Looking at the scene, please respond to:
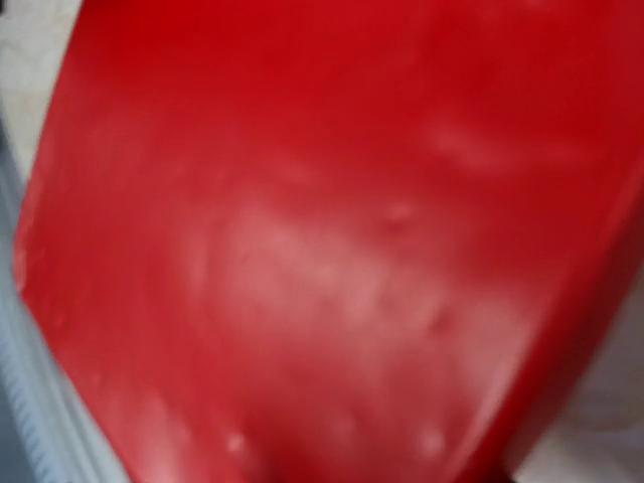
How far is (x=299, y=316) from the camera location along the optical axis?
9.3cm

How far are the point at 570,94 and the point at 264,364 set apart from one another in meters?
0.07

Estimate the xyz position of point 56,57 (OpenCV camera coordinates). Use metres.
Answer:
(-0.184, -0.130, 0.328)

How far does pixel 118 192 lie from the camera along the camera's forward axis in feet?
0.43

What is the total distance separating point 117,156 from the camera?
0.13 m

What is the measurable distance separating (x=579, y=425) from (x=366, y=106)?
0.09 meters

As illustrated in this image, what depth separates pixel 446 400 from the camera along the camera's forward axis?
0.246 ft

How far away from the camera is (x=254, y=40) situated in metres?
0.11

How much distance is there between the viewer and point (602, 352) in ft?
0.37

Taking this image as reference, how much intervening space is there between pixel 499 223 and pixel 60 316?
0.14 metres

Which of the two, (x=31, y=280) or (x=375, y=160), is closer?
(x=375, y=160)

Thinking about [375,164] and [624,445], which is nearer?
[375,164]

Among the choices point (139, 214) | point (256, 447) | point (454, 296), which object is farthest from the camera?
point (139, 214)

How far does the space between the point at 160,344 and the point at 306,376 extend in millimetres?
44

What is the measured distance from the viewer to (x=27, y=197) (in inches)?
6.98

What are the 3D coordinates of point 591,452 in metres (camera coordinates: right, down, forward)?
(0.068, 0.052, 0.113)

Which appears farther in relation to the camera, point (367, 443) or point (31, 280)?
point (31, 280)

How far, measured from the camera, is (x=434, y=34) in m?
0.08

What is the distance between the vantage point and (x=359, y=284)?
86 mm

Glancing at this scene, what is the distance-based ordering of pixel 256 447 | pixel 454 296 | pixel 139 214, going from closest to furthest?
pixel 454 296 → pixel 256 447 → pixel 139 214

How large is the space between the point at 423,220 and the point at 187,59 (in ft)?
0.24

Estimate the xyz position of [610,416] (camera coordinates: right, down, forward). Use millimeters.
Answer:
(72, 43, 112)
